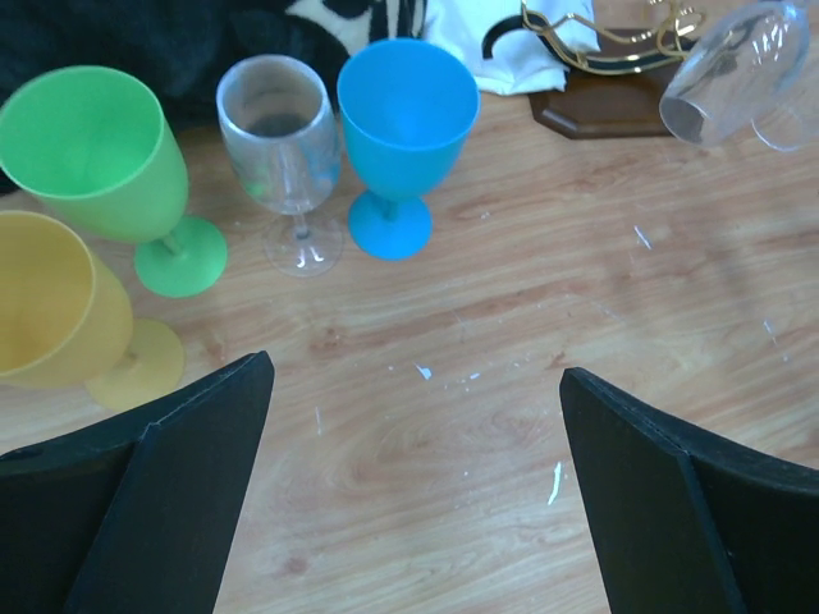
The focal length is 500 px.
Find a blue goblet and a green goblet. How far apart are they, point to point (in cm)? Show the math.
Blue goblet: at (407, 96), depth: about 34.1 cm
Green goblet: at (90, 146), depth: about 31.5 cm
Offset across the image: about 20.6 cm
Depth offset = 34.1 - 31.5 = 2.6 cm
Straight-line distance = sqrt(offset across the image^2 + depth offset^2) = sqrt(20.6^2 + 2.6^2) = 20.8 cm
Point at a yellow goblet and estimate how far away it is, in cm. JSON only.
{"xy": [49, 262], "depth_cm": 27.6}
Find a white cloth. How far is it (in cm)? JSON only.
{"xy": [521, 67], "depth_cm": 49.8}
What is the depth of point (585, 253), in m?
0.467
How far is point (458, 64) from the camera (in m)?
0.308
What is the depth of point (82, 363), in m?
0.256
